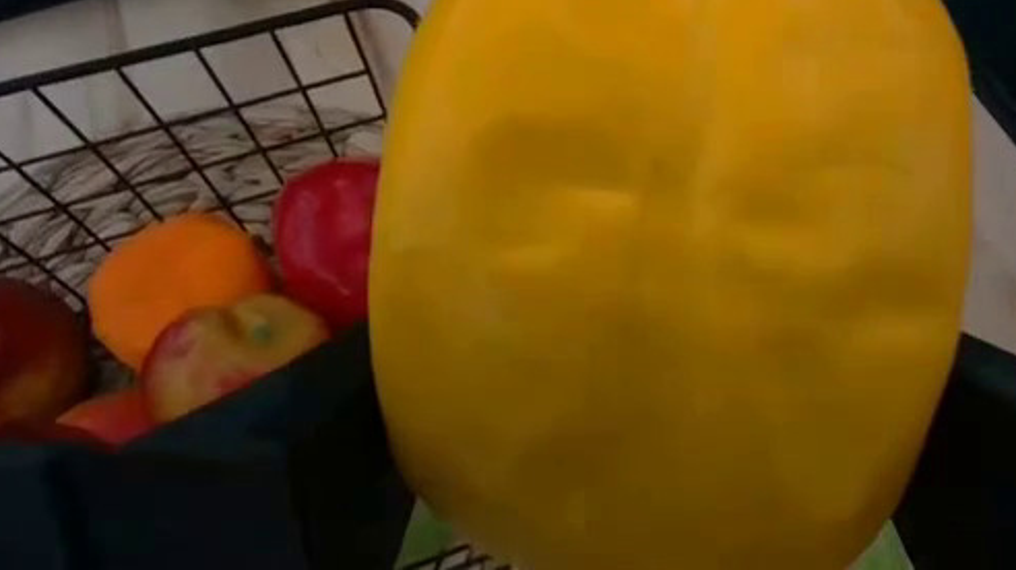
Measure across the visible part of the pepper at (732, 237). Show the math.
Physical size ~ 6.4 cm
Opposite edges: (372, 237), (969, 237)
Size in pixels = 969 - 372 = 597 px
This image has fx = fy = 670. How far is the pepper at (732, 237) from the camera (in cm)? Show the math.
Distance from the camera = focal length * physical size / size in pixels = 670 * 6.4 / 597 = 7.2 cm
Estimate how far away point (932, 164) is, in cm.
6.9
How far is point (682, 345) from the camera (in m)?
0.067
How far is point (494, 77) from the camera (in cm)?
6.7
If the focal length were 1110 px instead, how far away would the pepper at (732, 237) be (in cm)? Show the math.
Distance from the camera = focal length * physical size / size in pixels = 1110 * 6.4 / 597 = 11.9 cm
